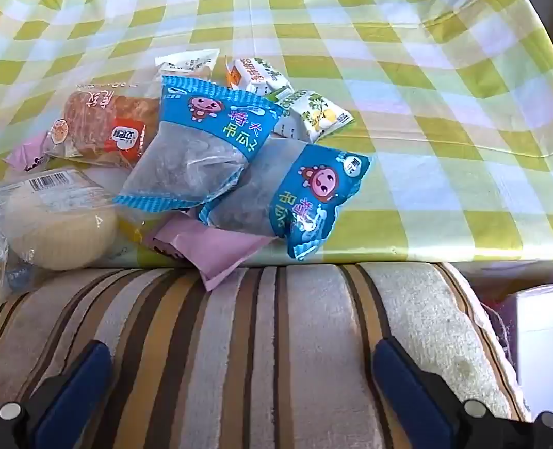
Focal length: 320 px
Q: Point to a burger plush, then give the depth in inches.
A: I can't find the burger plush in this picture.
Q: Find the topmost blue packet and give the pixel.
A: (x=203, y=143)
